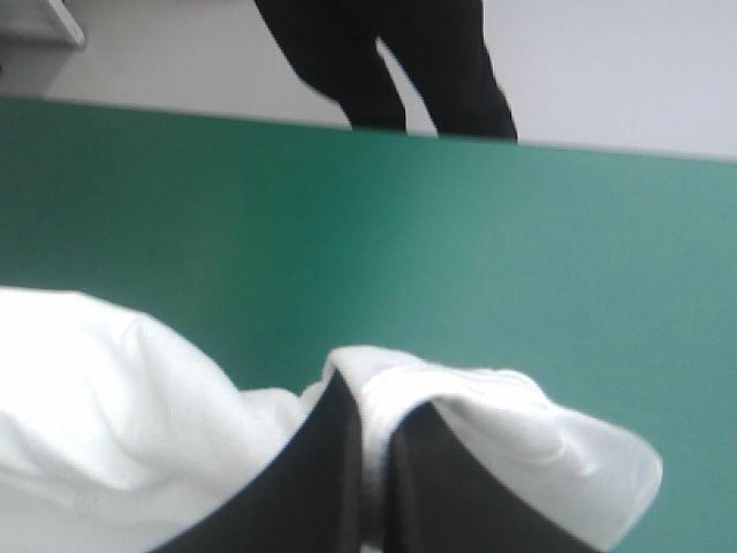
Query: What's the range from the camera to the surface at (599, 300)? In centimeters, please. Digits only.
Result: 49.7
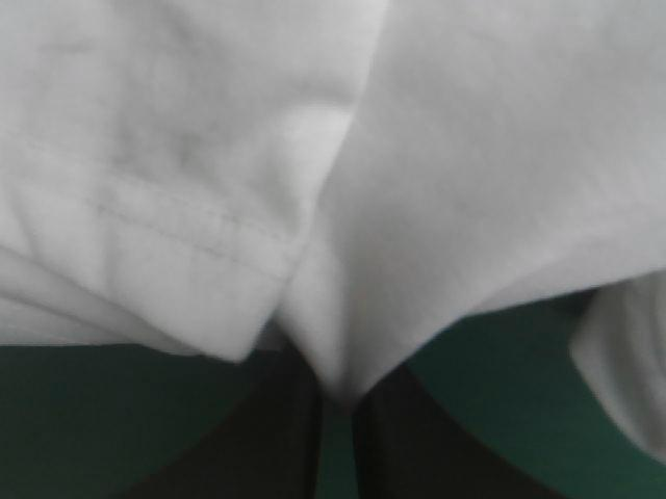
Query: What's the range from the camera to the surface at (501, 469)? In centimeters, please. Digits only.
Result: 6.6
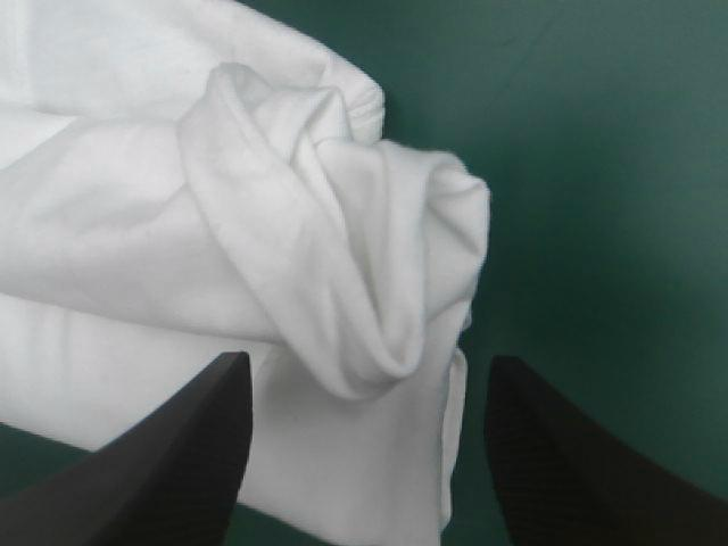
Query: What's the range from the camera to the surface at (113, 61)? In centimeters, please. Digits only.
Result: 17.9
